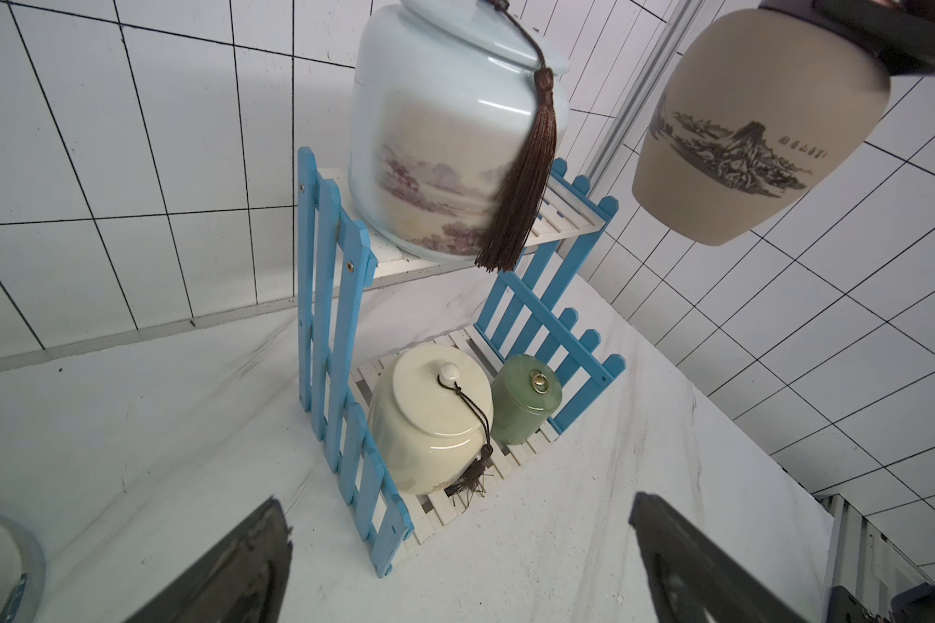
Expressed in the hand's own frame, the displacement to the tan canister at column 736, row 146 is 0.166 metres to the right, 0.077 metres up and 0.161 metres forward.
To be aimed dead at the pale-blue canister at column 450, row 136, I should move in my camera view up.
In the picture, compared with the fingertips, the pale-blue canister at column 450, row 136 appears higher.
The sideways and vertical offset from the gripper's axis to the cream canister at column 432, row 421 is 0.016 metres to the left and 0.129 metres down.
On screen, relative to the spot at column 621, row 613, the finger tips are higher.
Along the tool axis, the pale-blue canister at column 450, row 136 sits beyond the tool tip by 0.117 metres.
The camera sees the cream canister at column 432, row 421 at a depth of 0.305 metres.
